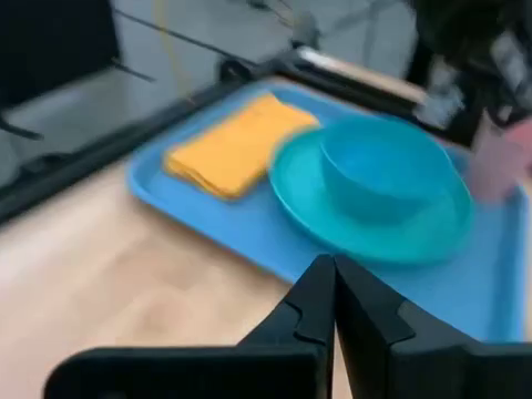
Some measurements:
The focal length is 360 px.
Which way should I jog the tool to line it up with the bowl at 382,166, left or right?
Right.
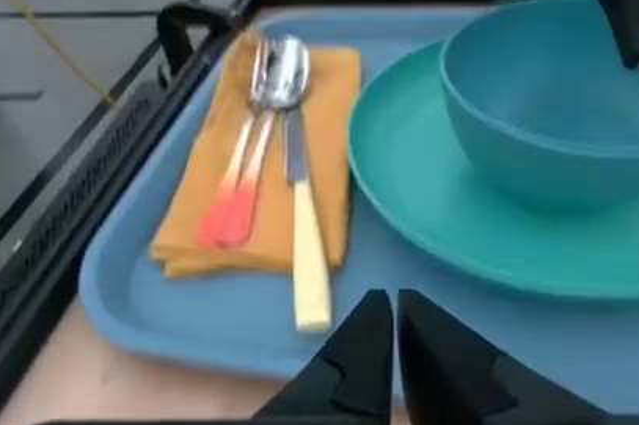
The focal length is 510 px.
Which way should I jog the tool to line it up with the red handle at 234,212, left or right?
Left.
